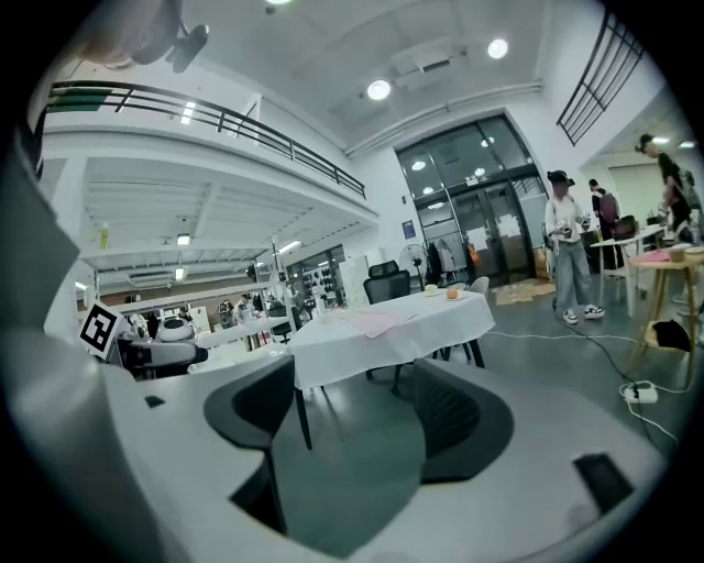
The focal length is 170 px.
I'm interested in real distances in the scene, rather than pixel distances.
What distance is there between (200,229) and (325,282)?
161.42 inches

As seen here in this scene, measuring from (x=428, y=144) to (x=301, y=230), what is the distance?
4.471m

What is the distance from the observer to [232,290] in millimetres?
1423

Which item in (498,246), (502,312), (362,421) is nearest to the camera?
(362,421)

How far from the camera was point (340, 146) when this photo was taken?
14.172 ft

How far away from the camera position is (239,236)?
352.5 cm

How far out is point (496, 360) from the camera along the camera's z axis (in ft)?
3.726

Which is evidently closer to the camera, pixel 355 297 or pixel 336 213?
pixel 336 213

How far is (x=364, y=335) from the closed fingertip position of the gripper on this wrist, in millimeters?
718

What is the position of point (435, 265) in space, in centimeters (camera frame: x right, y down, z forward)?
(208.0, -23.8, 388.4)

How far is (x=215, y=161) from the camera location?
1259 millimetres

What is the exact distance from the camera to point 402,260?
13.660 feet

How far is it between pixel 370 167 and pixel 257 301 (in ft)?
15.818

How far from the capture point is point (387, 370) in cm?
160.1

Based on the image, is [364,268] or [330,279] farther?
[330,279]

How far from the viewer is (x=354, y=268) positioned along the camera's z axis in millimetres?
4829

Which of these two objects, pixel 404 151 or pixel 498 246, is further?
pixel 404 151

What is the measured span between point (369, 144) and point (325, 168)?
2.134 m

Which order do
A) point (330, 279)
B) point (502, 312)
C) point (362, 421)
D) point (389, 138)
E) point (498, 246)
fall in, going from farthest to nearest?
1. point (330, 279)
2. point (389, 138)
3. point (498, 246)
4. point (502, 312)
5. point (362, 421)

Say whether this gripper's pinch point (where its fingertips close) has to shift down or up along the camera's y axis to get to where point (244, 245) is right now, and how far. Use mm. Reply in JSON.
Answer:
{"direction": "up", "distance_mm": 380}

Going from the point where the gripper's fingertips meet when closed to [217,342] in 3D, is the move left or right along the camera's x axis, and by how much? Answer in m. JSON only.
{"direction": "left", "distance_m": 1.207}

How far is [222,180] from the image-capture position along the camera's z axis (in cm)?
148.7

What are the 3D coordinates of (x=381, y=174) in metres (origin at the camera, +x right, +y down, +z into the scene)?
(0.876, -3.005, 4.461)

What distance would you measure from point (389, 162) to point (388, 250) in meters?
2.652

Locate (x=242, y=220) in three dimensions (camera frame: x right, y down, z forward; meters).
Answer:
(-2.178, -1.091, 2.878)

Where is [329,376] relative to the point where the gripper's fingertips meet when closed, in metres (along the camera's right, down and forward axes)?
(-0.106, 0.462, 0.654)

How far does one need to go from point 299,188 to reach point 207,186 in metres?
1.311
